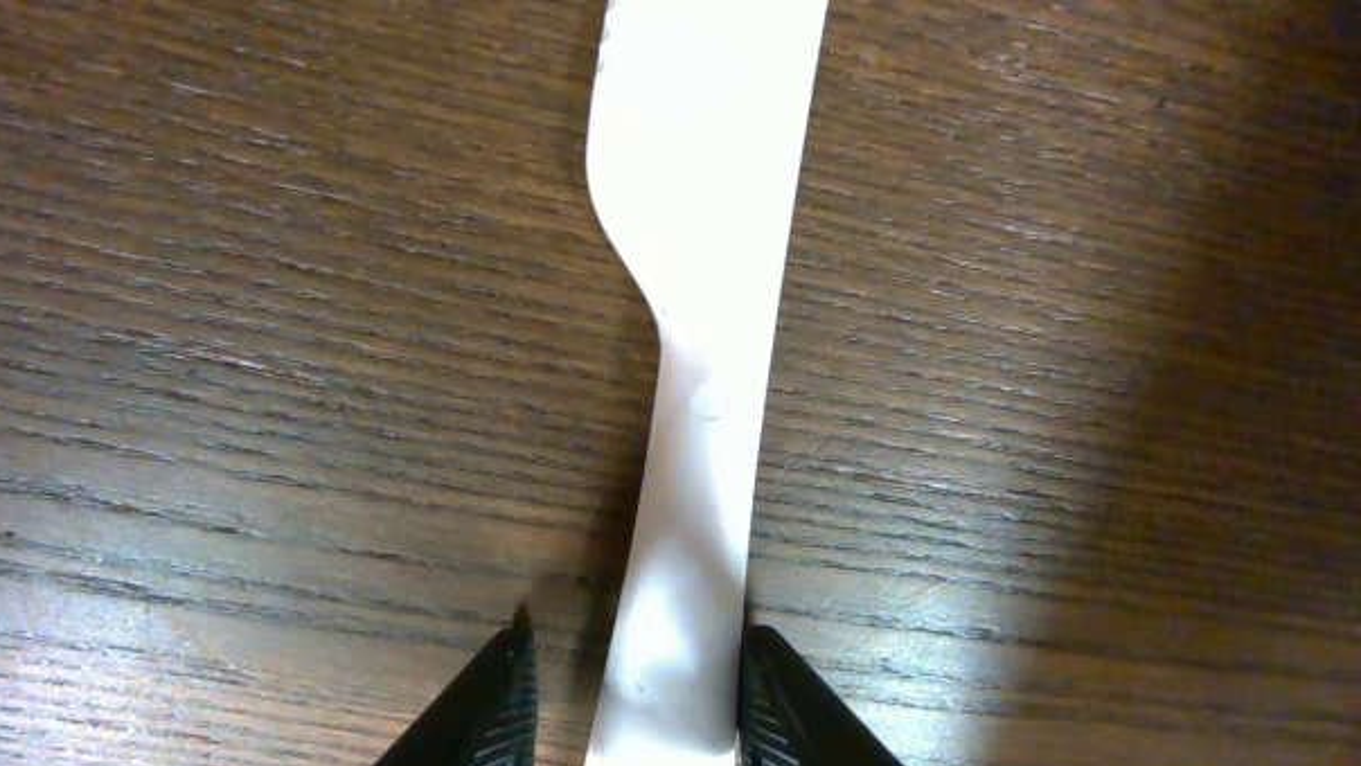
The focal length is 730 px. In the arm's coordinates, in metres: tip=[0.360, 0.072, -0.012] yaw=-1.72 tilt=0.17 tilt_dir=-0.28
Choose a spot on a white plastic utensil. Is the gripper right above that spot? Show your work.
White plastic utensil: at (708, 269)
Where the gripper would land: (634, 666)
Error right in the image ~ 0.009 m
Error up in the image ~ 0.051 m
Image right, in the arm's axes = (cos(yaw), sin(yaw)) = (cos(-1.72), sin(-1.72)) = (-0.149, -0.989)
Image up, in the arm's axes = (-sin(yaw), cos(yaw)) = (0.989, -0.149)
Move = error right * image right + error up * image up = 0.009 * (-0.149, -0.989) + 0.051 * (0.989, -0.149) = (0.049, -0.016) m
Target = tip + move = (0.360, 0.072) + (0.049, -0.016) = (0.409, 0.056) m
Distance to move = sqrt(0.049**2 + (-0.016)**2) = 0.052 m
Lined up (within 0.02 m)? 0.052 >= 0.02, so no
